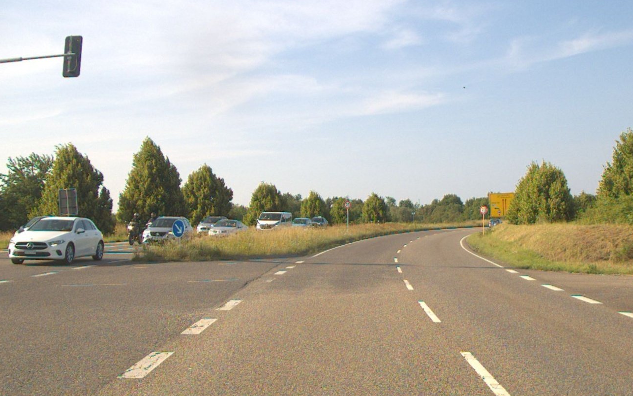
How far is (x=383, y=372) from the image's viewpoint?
8045 millimetres

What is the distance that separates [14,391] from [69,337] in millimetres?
3187

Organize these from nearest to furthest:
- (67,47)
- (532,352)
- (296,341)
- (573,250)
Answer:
(532,352), (296,341), (67,47), (573,250)

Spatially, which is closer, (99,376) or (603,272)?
(99,376)

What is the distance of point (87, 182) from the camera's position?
67.1 m

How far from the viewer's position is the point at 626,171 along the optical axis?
44.2 meters

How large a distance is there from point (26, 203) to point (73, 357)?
7239 centimetres

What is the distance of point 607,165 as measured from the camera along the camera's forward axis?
46526mm

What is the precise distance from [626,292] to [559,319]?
5.91 m

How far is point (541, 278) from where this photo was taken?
72.2ft

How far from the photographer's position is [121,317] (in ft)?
39.9

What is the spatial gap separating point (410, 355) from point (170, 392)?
10.2 feet

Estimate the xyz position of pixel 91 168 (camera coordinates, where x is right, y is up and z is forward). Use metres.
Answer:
(-19.19, 2.42, 68.74)

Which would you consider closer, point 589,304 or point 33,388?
point 33,388

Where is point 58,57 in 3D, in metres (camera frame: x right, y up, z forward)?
(-8.96, 4.63, 28.23)

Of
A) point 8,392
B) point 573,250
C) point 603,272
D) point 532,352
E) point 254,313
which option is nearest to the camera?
point 8,392

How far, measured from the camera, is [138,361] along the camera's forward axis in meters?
8.66

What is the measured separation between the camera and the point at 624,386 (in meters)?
7.47

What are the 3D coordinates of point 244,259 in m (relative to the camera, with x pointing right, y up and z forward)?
(-2.63, -2.15, 29.17)

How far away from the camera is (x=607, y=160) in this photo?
4642 centimetres

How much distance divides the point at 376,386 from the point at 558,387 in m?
1.71

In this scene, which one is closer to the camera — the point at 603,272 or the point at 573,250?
the point at 603,272

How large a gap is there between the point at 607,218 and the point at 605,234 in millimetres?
2832
